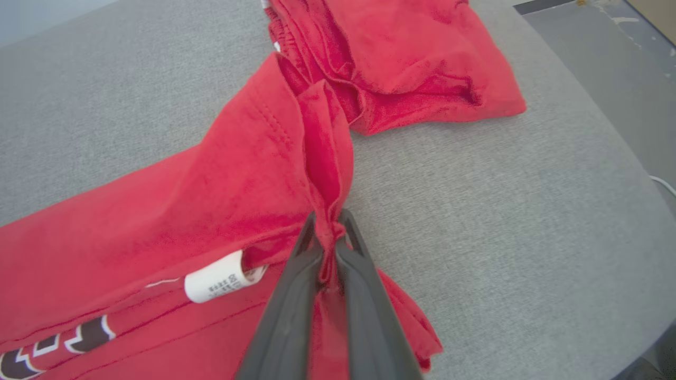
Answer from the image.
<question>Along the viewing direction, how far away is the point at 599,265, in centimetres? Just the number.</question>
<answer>15.7</answer>
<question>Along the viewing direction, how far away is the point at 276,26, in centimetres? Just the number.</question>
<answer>19.1</answer>
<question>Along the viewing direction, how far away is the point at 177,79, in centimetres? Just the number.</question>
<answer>20.3</answer>
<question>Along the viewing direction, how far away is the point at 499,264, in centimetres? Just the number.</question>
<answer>15.7</answer>
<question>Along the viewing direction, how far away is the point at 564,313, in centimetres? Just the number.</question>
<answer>14.7</answer>
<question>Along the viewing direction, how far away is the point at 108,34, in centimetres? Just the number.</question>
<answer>23.3</answer>
